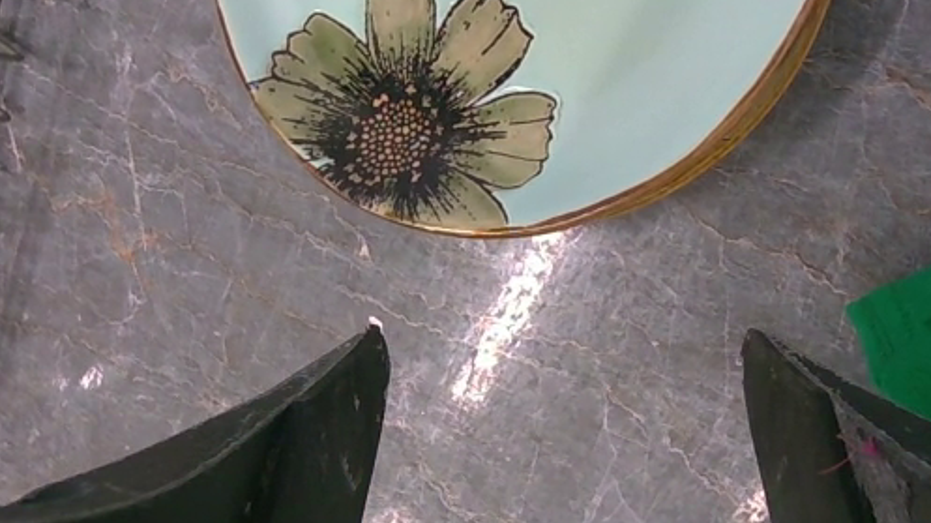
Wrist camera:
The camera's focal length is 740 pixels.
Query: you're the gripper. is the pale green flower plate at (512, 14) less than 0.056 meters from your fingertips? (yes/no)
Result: No.
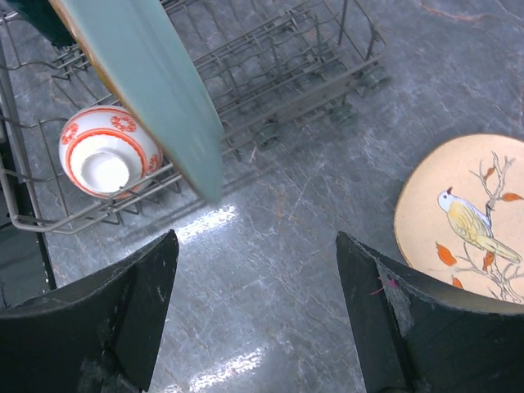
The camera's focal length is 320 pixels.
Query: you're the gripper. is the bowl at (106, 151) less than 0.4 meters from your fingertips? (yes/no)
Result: Yes.
